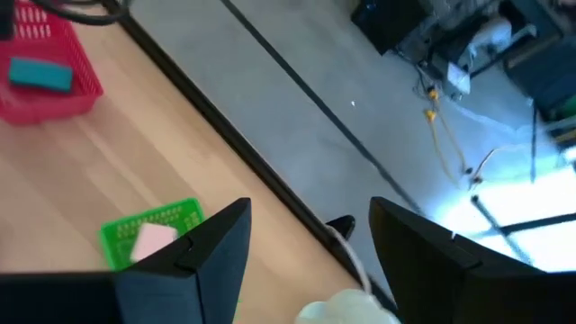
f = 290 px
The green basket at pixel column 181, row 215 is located 308 millimeters from the end effector's fingertips.
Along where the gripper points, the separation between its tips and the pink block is 192 millimeters.
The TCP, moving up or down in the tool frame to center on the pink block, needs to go 146 millimeters down.
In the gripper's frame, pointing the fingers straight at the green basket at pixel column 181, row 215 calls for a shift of 147 millimeters to the left and 143 millimeters down.
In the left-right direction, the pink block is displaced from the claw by 162 millimeters to the left.
